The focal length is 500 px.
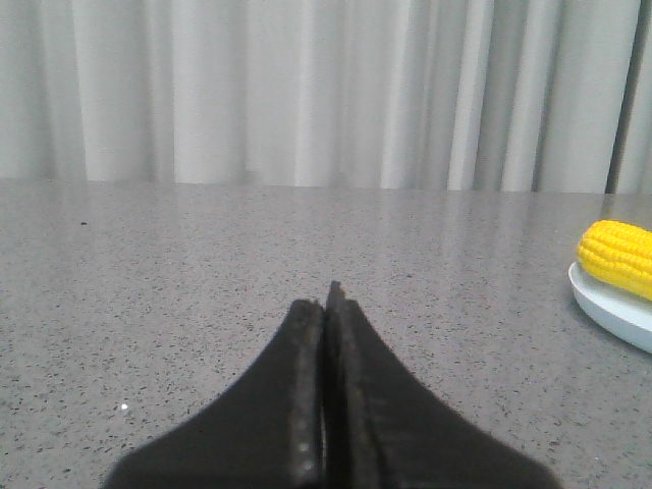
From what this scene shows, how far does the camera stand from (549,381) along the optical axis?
29.5 centimetres

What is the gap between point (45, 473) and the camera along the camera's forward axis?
21.7 cm

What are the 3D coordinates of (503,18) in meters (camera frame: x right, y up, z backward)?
(0.252, 0.289, -0.716)

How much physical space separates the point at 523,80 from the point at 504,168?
131mm

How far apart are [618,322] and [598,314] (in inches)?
0.72

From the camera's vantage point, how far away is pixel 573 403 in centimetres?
27.5

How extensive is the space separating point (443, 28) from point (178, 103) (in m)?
0.394

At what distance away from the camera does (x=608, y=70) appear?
73.1cm

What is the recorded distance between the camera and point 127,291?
392mm

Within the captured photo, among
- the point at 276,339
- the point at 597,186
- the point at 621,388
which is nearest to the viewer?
the point at 276,339

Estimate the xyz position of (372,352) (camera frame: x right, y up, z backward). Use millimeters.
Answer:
(8, -24, -92)

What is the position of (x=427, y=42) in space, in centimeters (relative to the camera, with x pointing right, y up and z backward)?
(14.4, 25.7, -71.9)

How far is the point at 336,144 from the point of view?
765mm

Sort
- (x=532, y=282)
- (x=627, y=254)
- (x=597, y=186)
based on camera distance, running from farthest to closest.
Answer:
(x=597, y=186) → (x=532, y=282) → (x=627, y=254)

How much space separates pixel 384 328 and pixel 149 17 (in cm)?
58.6

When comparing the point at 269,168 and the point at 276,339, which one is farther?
the point at 269,168

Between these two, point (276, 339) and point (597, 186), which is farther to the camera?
point (597, 186)

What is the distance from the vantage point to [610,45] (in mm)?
722

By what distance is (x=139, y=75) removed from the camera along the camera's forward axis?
0.726 meters

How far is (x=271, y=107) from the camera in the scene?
741 millimetres

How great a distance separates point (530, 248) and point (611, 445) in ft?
0.974

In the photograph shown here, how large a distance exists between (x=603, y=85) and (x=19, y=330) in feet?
2.558
